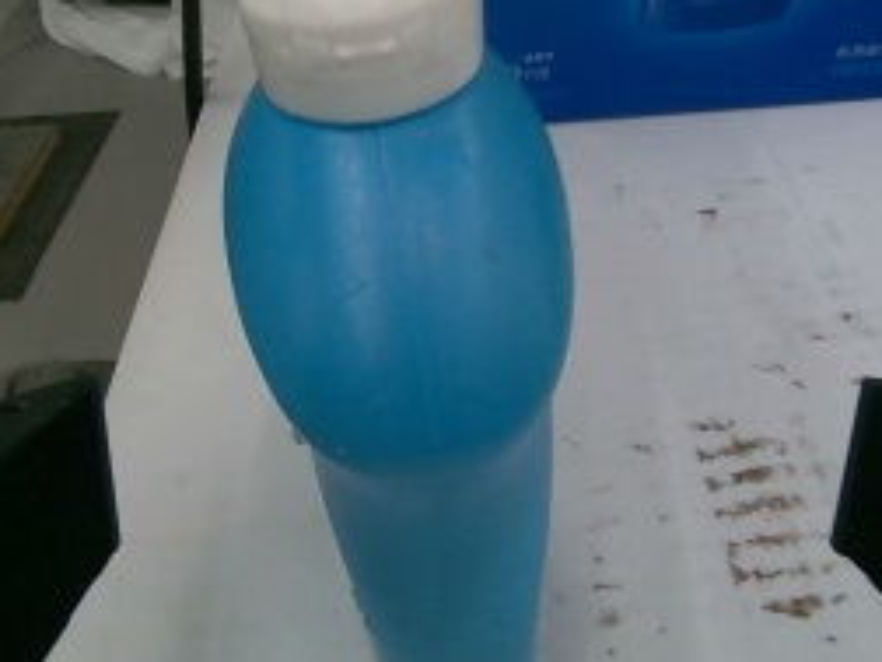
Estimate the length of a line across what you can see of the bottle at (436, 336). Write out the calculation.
Physical size ≈ 4.6 cm
Edge pixels: (246, 336), (568, 336)
Apparent size = 568 − 246 = 322 px
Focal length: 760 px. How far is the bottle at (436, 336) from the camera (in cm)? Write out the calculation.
Depth = focal length × physical size ÷ apparent size = 760 × 4.6 ÷ 322 = 10.9 cm
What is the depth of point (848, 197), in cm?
33.5
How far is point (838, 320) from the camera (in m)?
0.290
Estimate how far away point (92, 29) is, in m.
1.829
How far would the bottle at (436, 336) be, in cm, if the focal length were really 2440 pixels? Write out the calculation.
Depth = focal length × physical size ÷ apparent size = 2440 × 4.6 ÷ 322 = 34.9 cm
